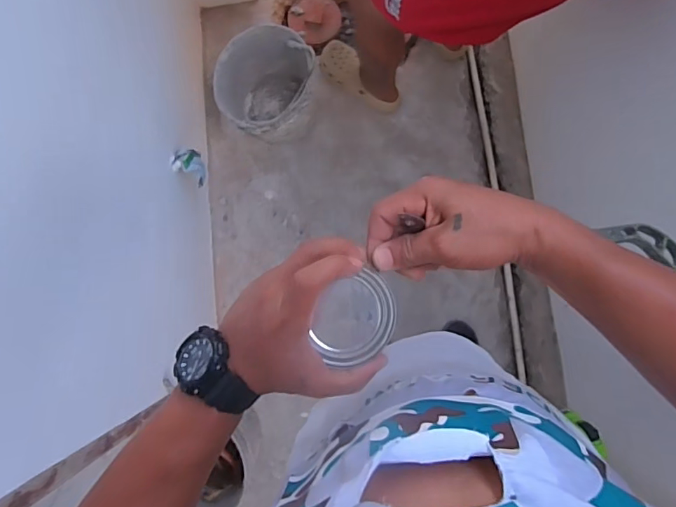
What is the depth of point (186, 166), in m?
1.153
